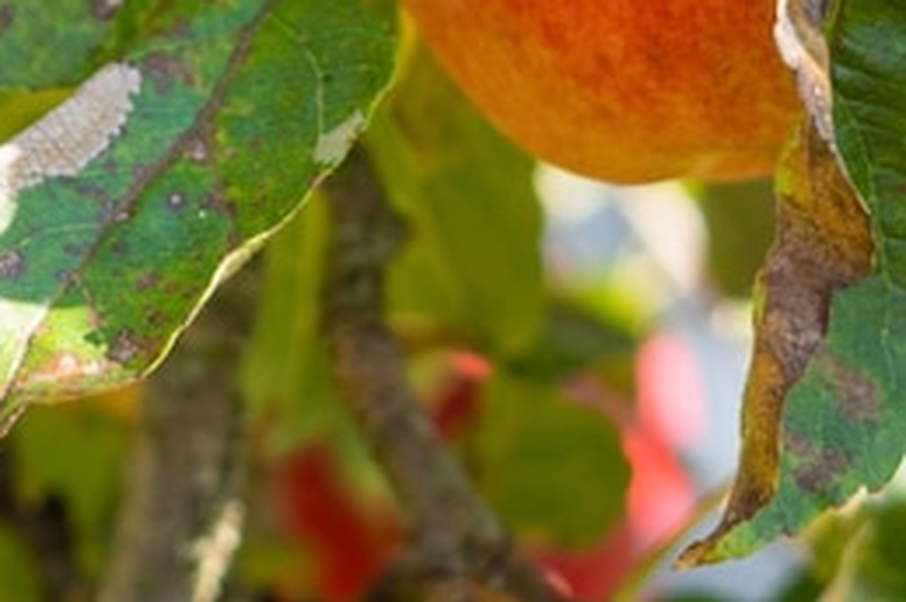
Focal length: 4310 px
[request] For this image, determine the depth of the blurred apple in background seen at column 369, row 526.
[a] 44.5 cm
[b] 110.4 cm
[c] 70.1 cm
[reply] c
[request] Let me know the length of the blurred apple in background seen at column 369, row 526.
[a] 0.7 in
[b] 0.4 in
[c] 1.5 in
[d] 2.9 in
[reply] d
